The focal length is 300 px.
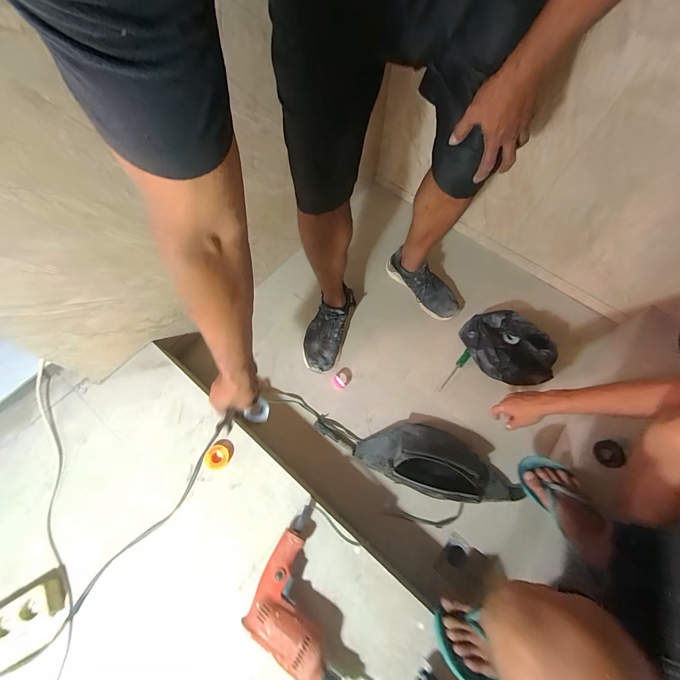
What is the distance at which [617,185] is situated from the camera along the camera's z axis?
72.9 centimetres

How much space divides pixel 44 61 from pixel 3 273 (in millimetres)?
299

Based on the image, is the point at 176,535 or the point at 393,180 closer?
the point at 176,535

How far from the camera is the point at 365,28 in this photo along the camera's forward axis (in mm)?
417

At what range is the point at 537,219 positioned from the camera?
2.979 feet

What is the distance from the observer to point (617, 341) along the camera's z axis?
0.898m

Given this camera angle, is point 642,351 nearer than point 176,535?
No

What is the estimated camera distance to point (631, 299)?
0.880 meters

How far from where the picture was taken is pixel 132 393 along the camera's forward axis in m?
0.741

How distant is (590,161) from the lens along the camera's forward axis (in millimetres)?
732

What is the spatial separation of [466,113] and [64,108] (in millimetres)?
599

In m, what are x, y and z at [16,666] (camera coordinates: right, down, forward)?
(-0.570, 0.574, 0.528)

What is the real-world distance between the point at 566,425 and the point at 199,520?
93.6 cm

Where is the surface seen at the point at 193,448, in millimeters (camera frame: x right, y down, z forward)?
(-335, 247, 686)

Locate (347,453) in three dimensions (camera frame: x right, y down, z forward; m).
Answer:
(0.019, 0.303, 0.799)

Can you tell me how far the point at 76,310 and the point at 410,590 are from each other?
87.4 centimetres

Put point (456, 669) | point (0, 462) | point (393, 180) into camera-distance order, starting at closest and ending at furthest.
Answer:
point (456, 669) → point (0, 462) → point (393, 180)

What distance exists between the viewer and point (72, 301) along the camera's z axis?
567 millimetres

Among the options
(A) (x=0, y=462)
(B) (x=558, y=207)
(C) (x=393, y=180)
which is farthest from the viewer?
(C) (x=393, y=180)

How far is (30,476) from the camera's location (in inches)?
25.82

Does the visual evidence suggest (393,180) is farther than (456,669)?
Yes

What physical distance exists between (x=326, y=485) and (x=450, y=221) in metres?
0.743

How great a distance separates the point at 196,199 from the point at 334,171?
329 millimetres
